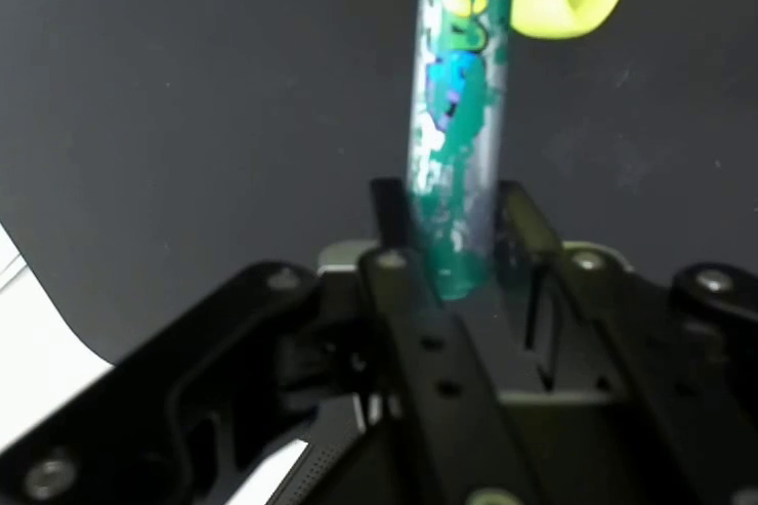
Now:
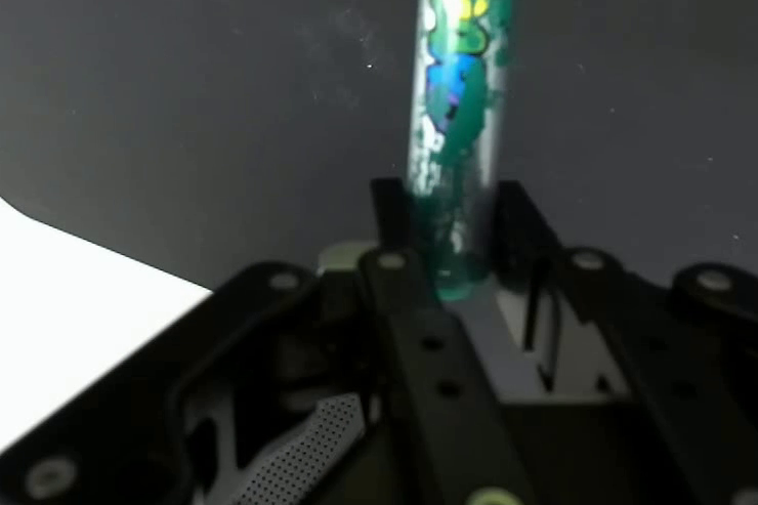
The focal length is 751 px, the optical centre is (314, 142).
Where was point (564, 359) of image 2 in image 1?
on the gripper
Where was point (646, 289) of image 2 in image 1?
on the gripper
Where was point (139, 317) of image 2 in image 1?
hidden
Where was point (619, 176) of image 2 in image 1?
out of view
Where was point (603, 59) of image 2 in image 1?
[741, 159]
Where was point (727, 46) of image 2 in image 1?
out of view
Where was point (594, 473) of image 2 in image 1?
on the gripper
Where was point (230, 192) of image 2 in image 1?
hidden
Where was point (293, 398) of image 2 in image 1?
on the gripper
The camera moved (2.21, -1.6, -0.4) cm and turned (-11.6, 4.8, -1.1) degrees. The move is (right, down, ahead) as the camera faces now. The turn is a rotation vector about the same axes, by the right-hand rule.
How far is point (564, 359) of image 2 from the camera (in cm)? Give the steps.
In image 1: it moves with the camera, so can't triangulate
Estimated depth ~ 12.1 cm
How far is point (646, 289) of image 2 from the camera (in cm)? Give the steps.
In image 1: it moves with the camera, so can't triangulate
Estimated depth ~ 12.1 cm
